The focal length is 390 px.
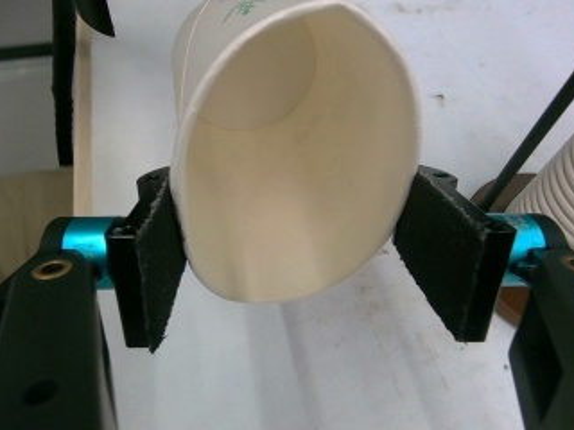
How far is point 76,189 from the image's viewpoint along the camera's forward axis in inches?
9.64

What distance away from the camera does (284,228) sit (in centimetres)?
12.1

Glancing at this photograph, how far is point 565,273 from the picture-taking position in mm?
67

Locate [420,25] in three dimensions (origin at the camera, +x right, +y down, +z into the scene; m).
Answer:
(0.118, -0.168, 0.353)

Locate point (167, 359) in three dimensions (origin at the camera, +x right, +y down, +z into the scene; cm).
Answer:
(-6.0, 7.3, 19.2)

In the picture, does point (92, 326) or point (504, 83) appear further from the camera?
point (504, 83)

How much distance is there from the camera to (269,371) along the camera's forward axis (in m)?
0.192

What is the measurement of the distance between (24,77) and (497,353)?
1447 millimetres

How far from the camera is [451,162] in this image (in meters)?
0.269

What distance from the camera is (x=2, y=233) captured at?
0.313 m

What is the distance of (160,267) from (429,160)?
23.0cm

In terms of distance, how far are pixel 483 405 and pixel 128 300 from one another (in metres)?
0.184

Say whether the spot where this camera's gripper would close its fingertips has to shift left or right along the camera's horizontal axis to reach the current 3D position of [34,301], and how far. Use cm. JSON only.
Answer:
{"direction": "left", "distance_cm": 4.0}

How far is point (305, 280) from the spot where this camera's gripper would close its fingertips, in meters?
0.013

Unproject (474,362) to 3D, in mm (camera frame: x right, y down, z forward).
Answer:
(93, 74, 199)

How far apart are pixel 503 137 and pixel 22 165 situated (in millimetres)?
1123

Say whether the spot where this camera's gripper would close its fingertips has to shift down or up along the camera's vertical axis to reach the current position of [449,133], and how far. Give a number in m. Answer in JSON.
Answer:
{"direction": "up", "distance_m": 0.064}

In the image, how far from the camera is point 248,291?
0.346 feet

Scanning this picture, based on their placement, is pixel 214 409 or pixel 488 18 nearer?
pixel 214 409

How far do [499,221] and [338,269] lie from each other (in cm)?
4.7

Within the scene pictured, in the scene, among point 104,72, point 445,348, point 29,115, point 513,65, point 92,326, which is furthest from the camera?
point 29,115

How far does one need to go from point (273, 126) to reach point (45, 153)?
110.5 cm

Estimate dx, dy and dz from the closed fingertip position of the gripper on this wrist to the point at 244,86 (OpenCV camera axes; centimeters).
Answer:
(-1.6, -5.1, 2.1)

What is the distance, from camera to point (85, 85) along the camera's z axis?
29.9cm

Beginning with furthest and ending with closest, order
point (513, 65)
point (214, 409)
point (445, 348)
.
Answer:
point (513, 65), point (445, 348), point (214, 409)

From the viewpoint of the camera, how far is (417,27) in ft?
1.151

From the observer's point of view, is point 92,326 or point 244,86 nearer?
point 92,326
